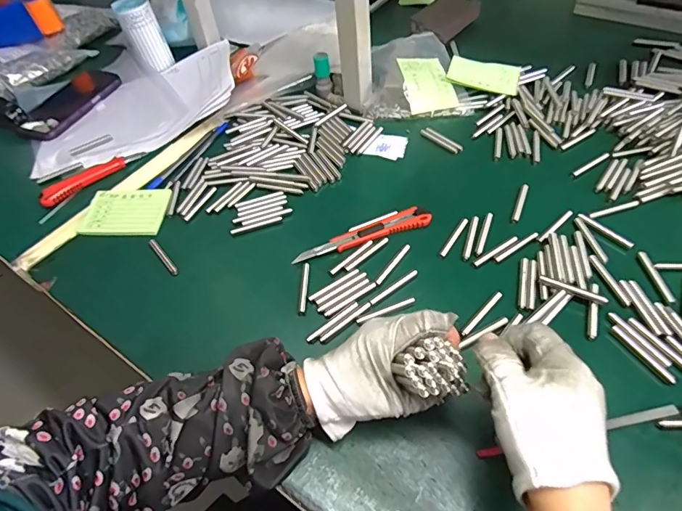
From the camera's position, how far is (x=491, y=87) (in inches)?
24.49

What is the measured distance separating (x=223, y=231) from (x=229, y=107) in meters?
0.238

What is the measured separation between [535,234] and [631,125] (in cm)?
23.0

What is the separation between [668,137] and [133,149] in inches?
27.28

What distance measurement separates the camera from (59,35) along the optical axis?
0.821m

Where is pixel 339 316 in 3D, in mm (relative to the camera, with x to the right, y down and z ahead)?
(-1, 57, 418)

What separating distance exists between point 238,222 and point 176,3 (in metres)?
0.456

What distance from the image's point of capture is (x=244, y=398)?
0.316 metres

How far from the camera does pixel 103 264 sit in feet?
1.610

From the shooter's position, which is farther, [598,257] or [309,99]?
[309,99]

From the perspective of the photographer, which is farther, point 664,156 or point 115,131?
point 115,131

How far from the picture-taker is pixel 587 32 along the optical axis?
2.510ft

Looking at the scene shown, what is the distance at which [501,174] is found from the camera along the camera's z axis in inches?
20.76

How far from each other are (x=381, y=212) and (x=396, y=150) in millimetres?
119

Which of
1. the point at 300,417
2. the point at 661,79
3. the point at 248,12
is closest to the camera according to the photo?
the point at 300,417

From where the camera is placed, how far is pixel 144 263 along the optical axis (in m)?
0.483

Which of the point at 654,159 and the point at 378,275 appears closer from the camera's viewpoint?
the point at 378,275

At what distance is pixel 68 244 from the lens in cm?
51.7

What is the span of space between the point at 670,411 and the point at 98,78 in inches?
35.76

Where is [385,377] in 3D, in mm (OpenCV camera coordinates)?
(32, 87, 315)

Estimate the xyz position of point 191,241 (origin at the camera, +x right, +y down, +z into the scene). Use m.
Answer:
(-0.170, -0.016, 0.502)

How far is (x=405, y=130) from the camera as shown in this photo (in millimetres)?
596

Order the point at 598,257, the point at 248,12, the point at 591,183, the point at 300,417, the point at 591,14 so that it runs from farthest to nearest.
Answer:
the point at 248,12 > the point at 591,14 > the point at 591,183 > the point at 598,257 > the point at 300,417
